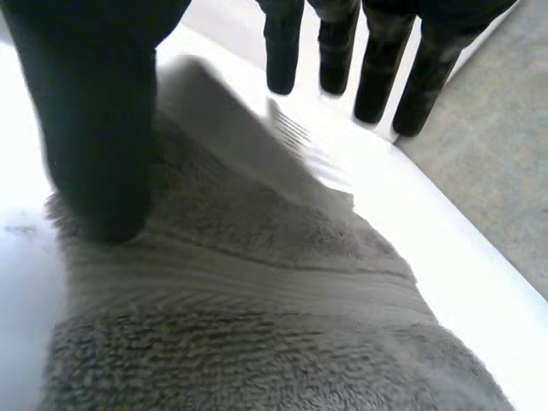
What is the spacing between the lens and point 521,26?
2.243 feet

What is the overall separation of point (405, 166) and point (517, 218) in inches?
8.81

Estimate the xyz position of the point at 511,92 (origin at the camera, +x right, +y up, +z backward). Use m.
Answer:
(0.478, 0.218, -0.664)

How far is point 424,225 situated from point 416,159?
367 mm

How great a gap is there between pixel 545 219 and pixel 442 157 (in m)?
0.241

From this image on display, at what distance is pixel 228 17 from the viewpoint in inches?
22.60

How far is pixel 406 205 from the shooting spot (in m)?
0.511

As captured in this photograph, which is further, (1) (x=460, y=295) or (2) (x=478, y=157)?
(2) (x=478, y=157)

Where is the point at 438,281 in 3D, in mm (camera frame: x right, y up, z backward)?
(182, -85, -364)

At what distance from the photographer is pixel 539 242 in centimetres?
56.2

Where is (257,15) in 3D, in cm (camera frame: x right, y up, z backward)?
(-2.4, 32.8, -58.8)

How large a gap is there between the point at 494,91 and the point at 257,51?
495 mm

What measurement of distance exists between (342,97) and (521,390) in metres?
0.596

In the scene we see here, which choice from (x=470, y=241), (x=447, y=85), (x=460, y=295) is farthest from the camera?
(x=447, y=85)

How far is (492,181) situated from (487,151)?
0.220 feet

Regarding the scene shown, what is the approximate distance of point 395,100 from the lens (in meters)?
0.775

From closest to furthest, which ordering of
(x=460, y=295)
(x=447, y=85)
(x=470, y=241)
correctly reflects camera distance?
(x=460, y=295)
(x=470, y=241)
(x=447, y=85)

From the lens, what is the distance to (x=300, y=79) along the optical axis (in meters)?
0.675

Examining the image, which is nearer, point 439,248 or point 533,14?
point 439,248

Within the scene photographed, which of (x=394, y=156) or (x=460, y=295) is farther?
(x=394, y=156)

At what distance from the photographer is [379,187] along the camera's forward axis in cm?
50.6

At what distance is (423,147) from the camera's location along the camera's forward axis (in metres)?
0.797

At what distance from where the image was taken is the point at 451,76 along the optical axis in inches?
30.40
